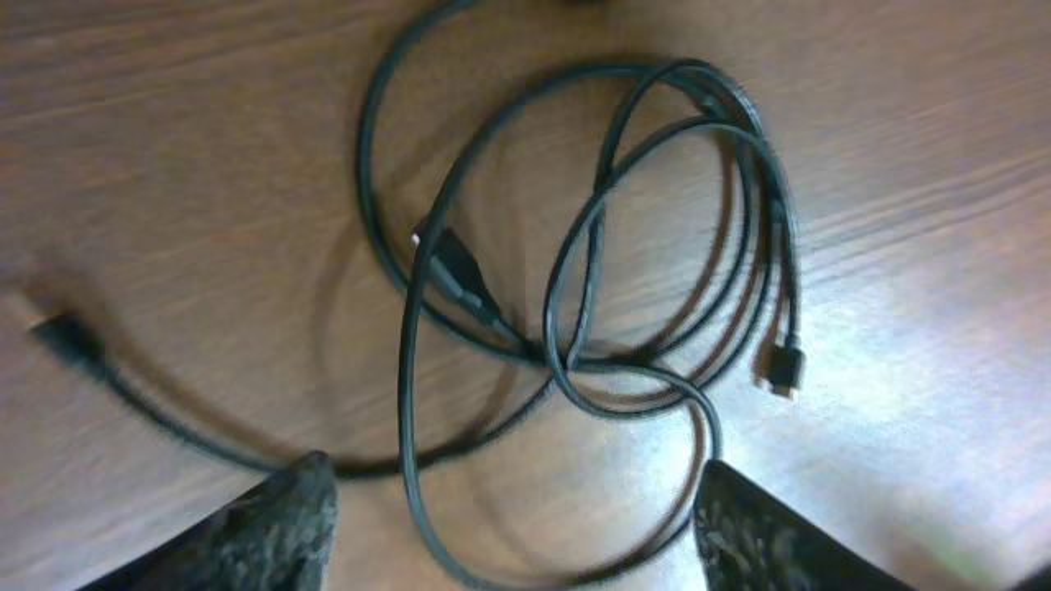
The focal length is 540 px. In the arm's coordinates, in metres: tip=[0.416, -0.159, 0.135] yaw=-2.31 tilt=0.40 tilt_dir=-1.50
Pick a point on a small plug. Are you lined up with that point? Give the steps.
Small plug: pixel (457, 279)
Spot straight below the gripper: (432, 319)
Offset right in the picture ≈ 0.011 m
Offset up in the picture ≈ 0.018 m
Picture right, in the arm's axes = (cos(yaw), sin(yaw)) = (cos(-2.31), sin(-2.31)) = (-0.674, -0.739)
Picture up, in the arm's axes = (-sin(yaw), cos(yaw)) = (0.739, -0.674)
Move = offset right × picture right + offset up × picture up = 0.011 × (-0.674, -0.739) + 0.018 × (0.739, -0.674) = (0.006, -0.020) m
New position = tip + move = (0.416, -0.159) + (0.006, -0.020) = (0.422, -0.179) m
Length of the move = √(0.006² + (-0.020)²) = 0.021 m
Lined up (within 0.02 m)? 0.021 ≥ 0.02, so no
